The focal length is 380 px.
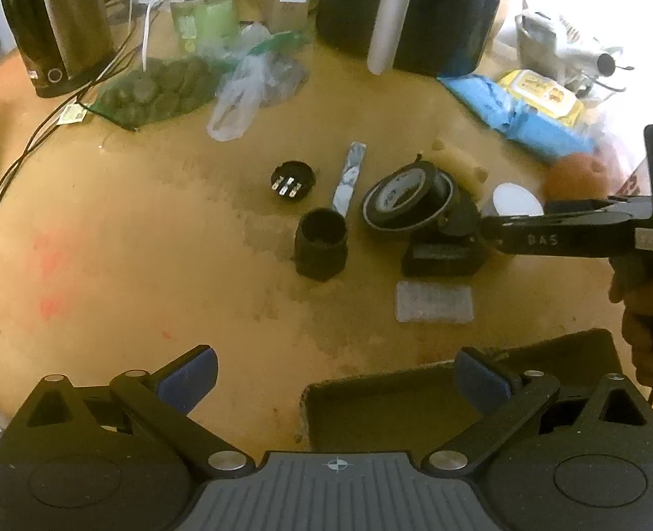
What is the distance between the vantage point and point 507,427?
0.067 meters

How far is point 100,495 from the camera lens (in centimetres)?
4.5

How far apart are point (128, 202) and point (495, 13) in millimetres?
521

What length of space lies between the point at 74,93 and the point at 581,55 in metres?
0.716

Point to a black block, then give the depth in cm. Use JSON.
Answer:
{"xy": [443, 258], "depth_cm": 29.2}

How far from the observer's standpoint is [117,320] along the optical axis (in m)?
0.272

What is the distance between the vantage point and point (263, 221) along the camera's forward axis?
0.330 m

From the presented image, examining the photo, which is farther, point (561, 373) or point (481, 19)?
point (481, 19)

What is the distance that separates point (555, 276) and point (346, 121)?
0.939ft

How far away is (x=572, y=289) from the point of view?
12.85 inches

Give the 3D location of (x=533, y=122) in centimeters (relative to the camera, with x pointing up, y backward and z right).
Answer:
(18.3, -39.8, 26.2)

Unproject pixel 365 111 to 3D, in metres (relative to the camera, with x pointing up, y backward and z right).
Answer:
(0.184, -0.419, 0.046)

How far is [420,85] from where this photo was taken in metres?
0.462

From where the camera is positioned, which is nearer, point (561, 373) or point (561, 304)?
point (561, 373)

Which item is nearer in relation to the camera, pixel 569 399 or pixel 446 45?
pixel 569 399

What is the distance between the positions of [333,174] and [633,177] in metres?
0.304

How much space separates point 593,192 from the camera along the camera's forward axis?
326mm

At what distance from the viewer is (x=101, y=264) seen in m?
0.295

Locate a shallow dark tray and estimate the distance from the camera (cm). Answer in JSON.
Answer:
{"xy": [390, 406], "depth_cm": 25.5}
